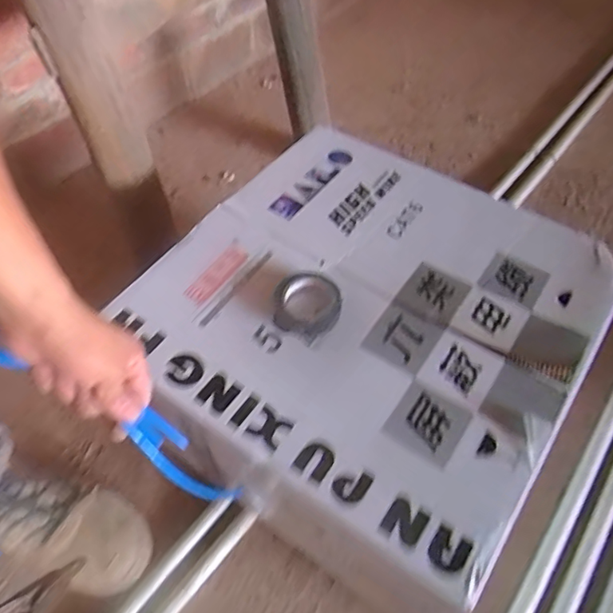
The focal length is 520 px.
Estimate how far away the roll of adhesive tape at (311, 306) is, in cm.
53.8
